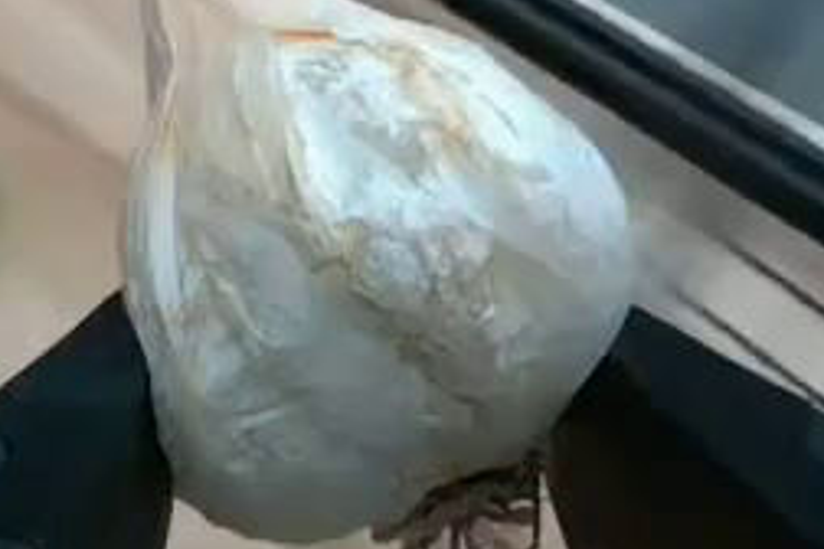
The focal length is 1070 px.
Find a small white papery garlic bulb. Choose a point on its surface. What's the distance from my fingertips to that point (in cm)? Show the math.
Where the fingertips would meet: pixel (382, 334), depth ~ 10.9 cm
Small white papery garlic bulb: pixel (384, 230), depth ~ 7.5 cm
Forward = object depth - fingertip depth = 7.5 - 10.9 = -3.4 cm
Right of the fingertips ~ -0.3 cm
Down from the fingertips ~ -1.3 cm
Straight-line distance = sqrt(forward**2 + right**2 + down**2) = sqrt((-3.4)**2 + (-0.3)**2 + (-1.3)**2) = 3.7 cm
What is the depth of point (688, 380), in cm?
8.0
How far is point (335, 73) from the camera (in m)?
0.08
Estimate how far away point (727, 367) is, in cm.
8.2
